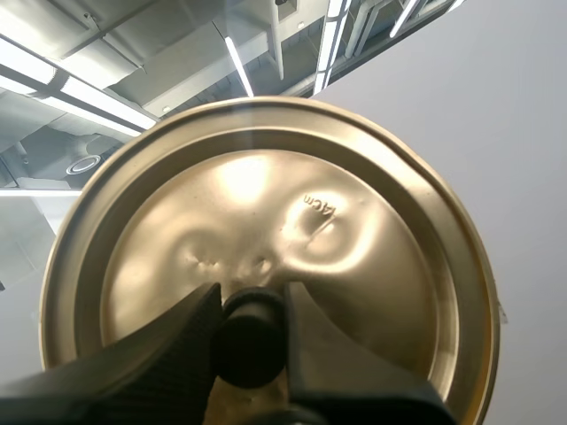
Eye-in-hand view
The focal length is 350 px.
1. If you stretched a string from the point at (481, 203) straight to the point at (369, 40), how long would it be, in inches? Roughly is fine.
161 inches
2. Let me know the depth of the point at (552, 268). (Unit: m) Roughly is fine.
0.37 meters
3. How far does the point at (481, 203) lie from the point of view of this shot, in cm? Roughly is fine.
39 centimeters
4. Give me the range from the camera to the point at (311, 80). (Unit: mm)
3995 millimeters
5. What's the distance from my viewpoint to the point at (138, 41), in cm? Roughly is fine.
259 centimeters
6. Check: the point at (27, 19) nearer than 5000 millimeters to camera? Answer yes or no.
yes
